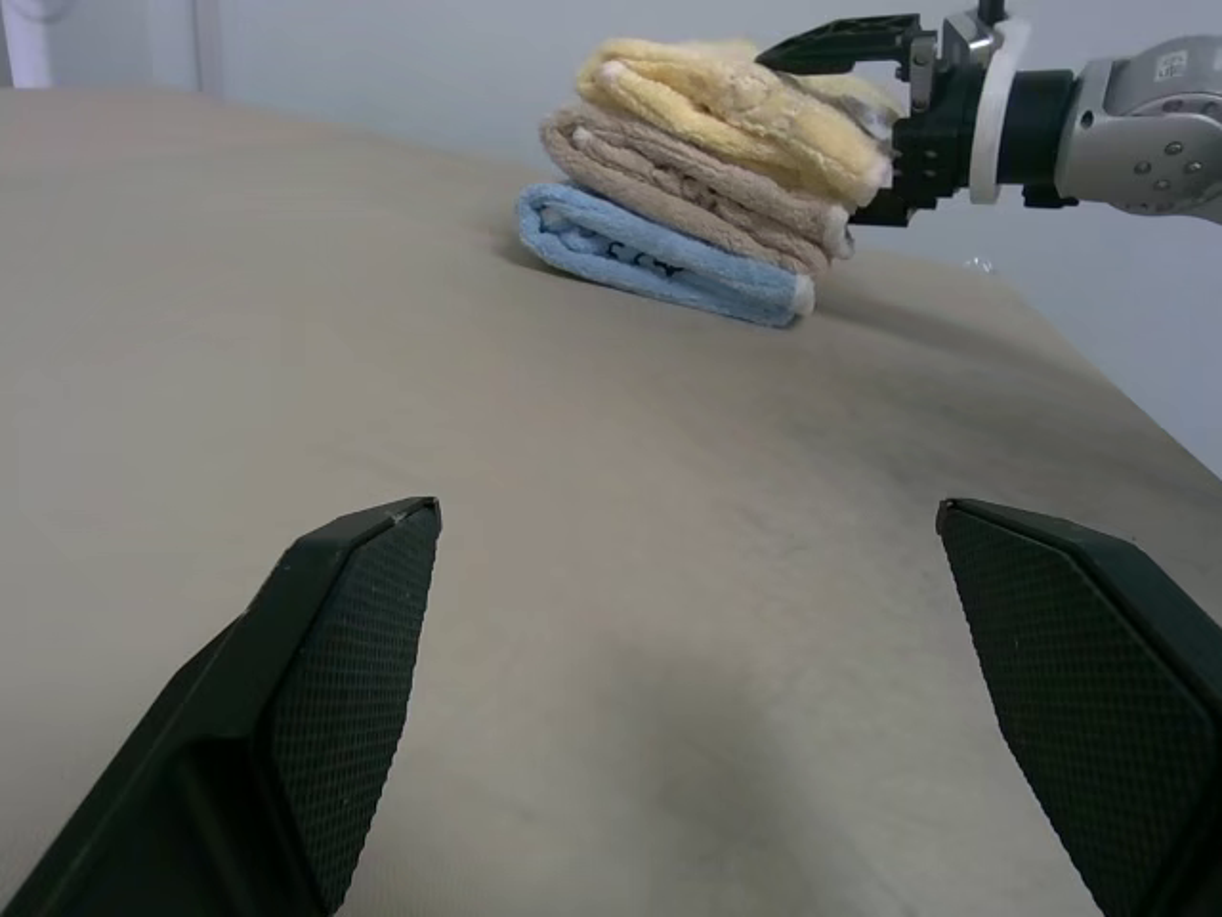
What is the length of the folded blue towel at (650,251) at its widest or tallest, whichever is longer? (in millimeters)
Around 144 mm
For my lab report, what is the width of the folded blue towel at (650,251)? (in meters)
Around 0.032 m
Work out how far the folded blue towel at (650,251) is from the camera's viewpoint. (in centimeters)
Around 35.8 cm
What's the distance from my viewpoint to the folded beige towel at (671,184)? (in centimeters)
Around 34.2 cm
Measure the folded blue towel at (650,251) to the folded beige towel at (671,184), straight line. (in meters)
Around 0.032 m
